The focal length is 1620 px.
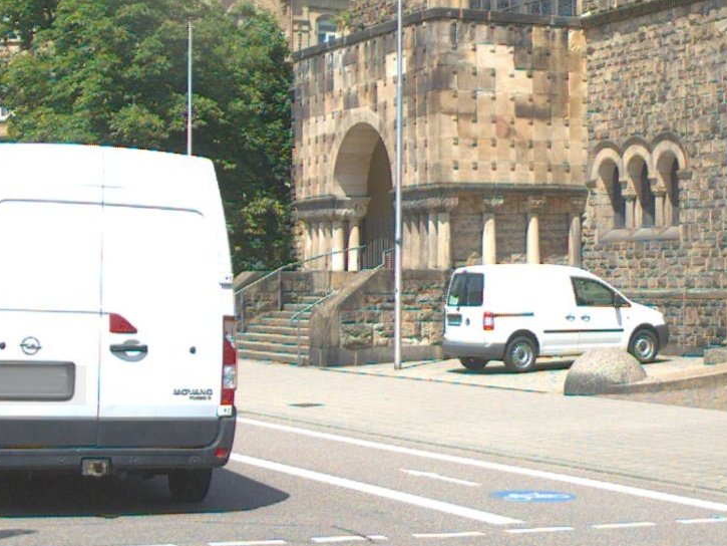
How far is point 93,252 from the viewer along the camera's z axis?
1095cm

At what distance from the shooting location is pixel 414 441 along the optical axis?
725 inches

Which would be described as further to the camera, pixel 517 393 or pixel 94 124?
pixel 94 124

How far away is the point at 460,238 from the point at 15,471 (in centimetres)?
2344

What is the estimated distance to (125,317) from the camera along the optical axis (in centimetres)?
1097

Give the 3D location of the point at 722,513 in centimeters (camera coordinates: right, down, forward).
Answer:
(273, 174, 1215)

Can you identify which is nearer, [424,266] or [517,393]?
[517,393]

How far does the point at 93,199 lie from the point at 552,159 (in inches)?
944

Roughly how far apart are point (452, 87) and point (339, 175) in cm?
530

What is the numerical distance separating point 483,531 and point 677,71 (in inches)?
866

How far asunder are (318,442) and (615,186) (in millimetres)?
17431

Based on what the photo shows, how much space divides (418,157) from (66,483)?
22633mm

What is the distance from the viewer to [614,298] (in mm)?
29187

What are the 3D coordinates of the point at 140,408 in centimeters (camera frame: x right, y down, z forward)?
(-149, 87, 1102)

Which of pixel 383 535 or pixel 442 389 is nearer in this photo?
pixel 383 535

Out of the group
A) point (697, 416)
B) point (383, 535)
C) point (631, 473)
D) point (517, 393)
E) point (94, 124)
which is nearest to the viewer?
point (383, 535)

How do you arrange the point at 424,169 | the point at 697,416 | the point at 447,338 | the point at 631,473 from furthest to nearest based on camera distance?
the point at 424,169
the point at 447,338
the point at 697,416
the point at 631,473

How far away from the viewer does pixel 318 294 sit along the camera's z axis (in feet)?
126

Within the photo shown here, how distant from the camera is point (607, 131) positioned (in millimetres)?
33939

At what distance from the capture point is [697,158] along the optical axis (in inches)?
1224

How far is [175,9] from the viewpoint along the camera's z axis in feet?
149

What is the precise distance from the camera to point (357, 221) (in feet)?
125

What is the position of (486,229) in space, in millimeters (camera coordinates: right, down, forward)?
(2581, -870, 33684)
